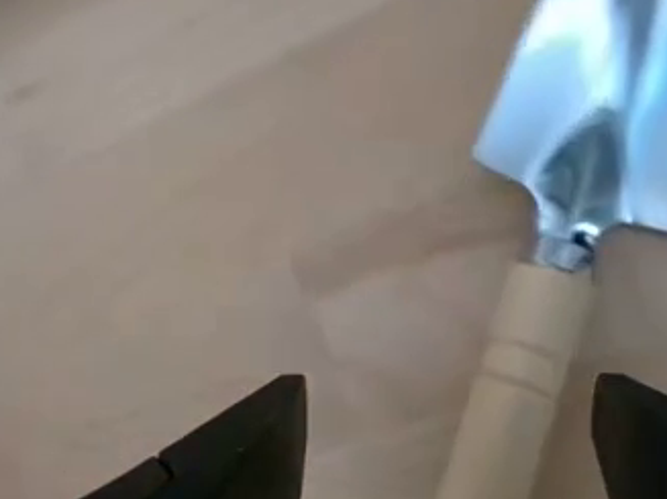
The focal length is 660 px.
camera depth of point (464, 314)	15.1 cm
point (366, 19) minus point (274, 440) depth	8.5 cm
closer: point (506, 394) or point (398, 231)	Point (506, 394)
closer to viewer point (125, 449) vs point (468, 286)	Point (468, 286)
line length point (398, 231) to point (506, 394)	4.7 cm
